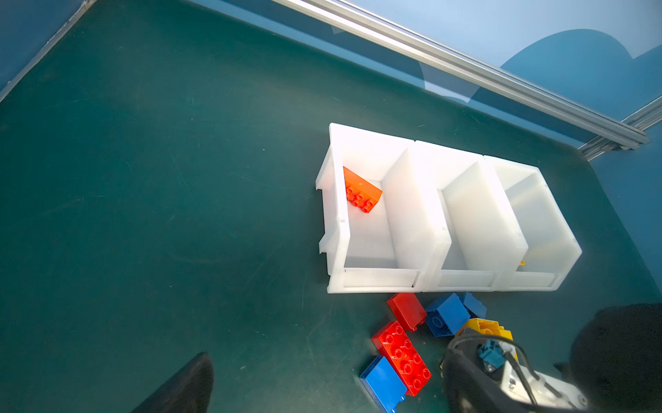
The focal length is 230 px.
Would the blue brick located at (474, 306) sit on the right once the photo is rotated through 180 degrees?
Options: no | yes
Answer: no
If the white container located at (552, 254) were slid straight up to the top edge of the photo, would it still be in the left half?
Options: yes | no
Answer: no
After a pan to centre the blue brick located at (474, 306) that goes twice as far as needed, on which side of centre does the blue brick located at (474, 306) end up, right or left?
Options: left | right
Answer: left
